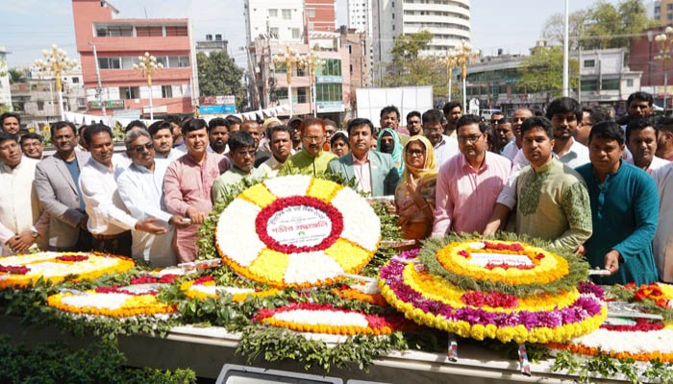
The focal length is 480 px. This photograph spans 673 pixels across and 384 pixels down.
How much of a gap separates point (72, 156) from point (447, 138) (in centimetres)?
483

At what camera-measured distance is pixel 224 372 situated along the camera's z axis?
215cm

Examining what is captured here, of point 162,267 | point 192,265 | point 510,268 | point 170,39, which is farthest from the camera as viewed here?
point 170,39

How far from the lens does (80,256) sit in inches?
184

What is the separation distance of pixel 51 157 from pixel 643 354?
579 cm

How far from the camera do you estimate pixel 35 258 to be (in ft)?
15.4

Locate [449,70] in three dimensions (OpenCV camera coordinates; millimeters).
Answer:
(9246, -9954, 39406)

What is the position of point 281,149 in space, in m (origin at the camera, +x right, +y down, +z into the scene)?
(-0.61, -0.47, 5.29)

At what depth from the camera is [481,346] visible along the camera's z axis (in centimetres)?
308

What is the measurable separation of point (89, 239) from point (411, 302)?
4.21 metres

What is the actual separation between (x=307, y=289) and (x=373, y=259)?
73 centimetres

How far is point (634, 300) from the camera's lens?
3355 mm

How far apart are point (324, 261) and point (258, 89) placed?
5318 centimetres

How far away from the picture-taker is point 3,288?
4.02m

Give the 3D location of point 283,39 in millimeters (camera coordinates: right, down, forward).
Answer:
(-7771, -22194, 70125)

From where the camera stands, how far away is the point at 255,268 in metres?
3.91

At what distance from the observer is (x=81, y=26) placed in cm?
4281

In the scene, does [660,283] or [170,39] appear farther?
[170,39]

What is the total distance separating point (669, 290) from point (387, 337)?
205 cm

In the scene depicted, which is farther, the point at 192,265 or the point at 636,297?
the point at 192,265

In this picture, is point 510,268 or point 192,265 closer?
point 510,268

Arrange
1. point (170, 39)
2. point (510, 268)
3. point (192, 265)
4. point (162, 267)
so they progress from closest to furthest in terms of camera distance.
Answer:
1. point (510, 268)
2. point (192, 265)
3. point (162, 267)
4. point (170, 39)

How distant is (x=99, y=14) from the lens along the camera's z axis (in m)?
43.7
